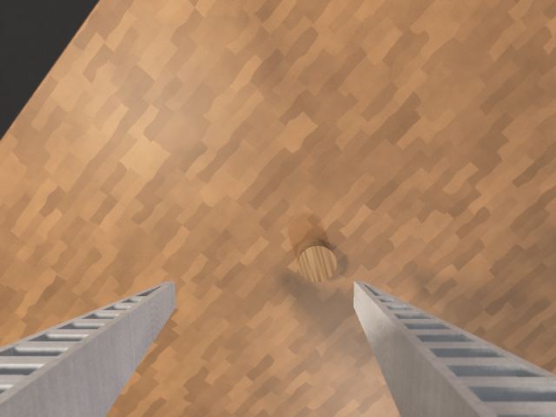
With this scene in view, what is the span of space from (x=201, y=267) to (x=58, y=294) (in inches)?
5.19

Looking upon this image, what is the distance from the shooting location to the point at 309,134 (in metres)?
0.221

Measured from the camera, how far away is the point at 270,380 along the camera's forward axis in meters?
0.263

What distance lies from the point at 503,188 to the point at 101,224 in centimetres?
32.9

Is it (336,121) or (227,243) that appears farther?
(227,243)

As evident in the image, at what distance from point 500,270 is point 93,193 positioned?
0.345 m

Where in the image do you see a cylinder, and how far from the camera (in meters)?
(315, 260), 0.219 meters

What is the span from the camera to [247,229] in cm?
23.6

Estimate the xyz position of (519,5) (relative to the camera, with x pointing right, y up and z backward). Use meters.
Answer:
(0.172, 0.144, -0.202)

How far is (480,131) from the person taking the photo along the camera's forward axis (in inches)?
8.59

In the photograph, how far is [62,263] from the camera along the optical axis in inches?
9.67

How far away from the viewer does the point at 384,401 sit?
26.4 cm

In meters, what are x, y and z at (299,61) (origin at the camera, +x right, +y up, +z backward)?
(0.016, 0.110, -0.212)

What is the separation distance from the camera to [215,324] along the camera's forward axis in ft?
0.831

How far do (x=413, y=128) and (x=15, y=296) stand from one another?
36.8cm

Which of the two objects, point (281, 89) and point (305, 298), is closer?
point (281, 89)

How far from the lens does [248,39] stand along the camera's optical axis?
0.688 feet

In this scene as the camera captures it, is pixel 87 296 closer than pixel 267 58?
No
